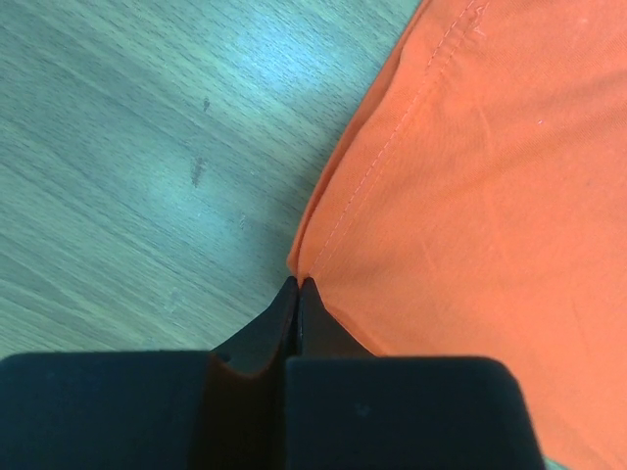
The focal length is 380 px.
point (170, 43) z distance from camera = 14.0 cm
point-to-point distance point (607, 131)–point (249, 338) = 15.9 cm
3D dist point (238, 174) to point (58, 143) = 7.1 cm
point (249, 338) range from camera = 8.7 cm
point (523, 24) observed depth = 13.8 cm
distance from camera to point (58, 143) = 14.9 cm
